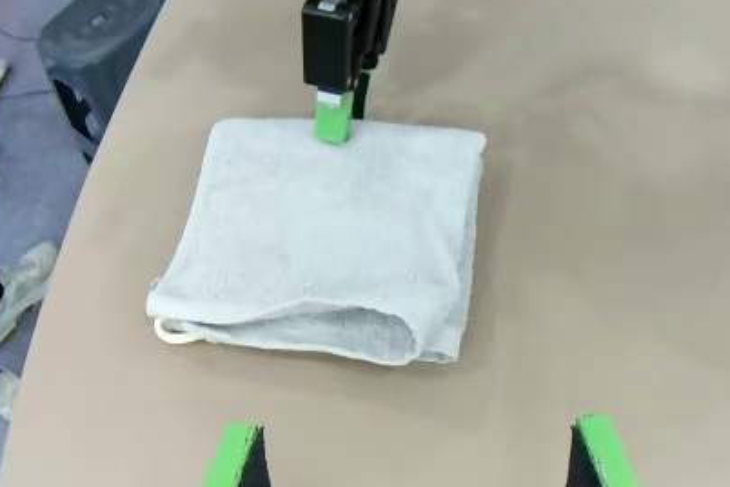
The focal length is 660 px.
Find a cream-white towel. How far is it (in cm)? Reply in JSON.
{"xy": [327, 235], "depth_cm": 42.8}
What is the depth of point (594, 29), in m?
0.52
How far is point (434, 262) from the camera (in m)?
0.42
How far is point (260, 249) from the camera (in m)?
0.42
